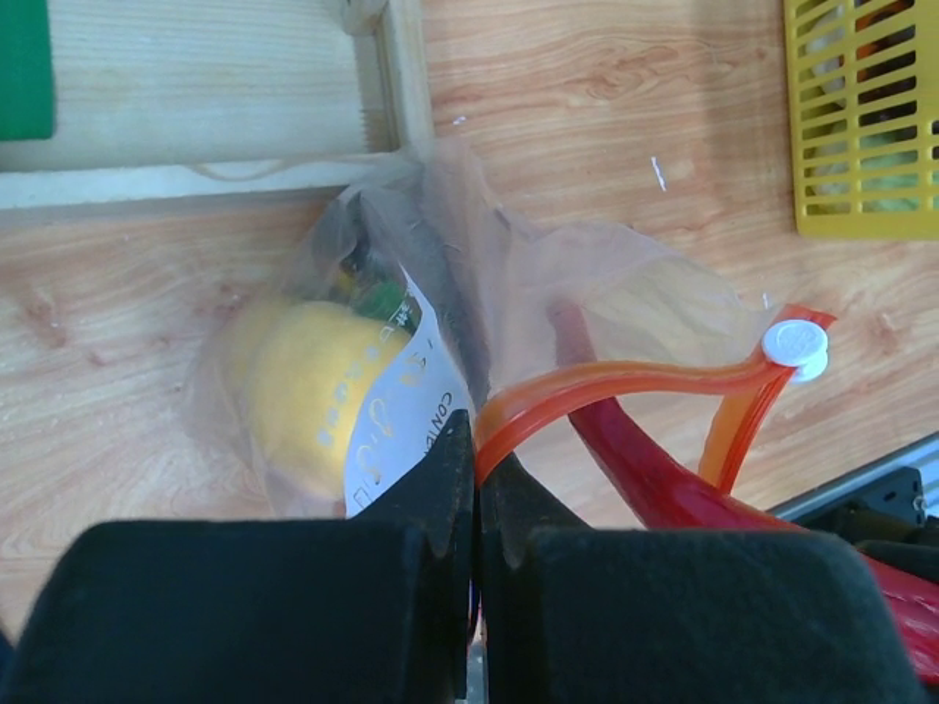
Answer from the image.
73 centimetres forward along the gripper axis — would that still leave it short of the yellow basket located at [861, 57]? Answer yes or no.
No.
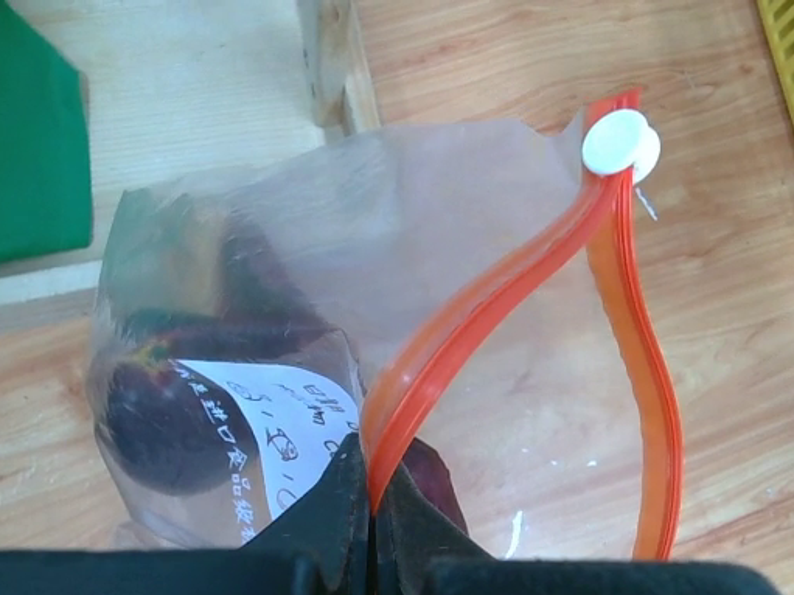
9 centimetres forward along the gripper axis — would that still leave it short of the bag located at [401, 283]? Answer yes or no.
Yes.
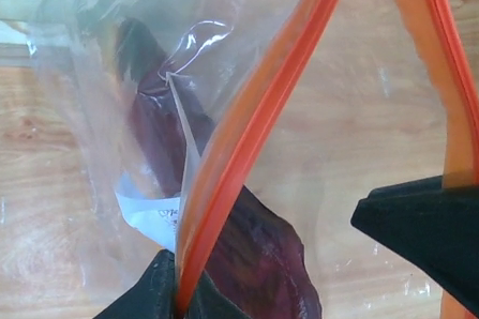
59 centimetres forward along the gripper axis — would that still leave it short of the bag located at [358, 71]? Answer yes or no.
No.
